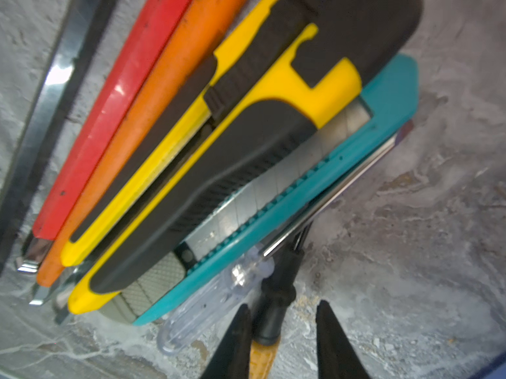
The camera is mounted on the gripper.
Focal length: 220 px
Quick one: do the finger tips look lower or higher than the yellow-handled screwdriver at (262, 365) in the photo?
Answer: The finger tips are higher in the photo.
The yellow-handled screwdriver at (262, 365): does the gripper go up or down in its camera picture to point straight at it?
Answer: Shift down, then it points at the yellow-handled screwdriver at (262, 365).
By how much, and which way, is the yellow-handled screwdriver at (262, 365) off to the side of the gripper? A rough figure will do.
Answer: Maybe 6 millimeters left.
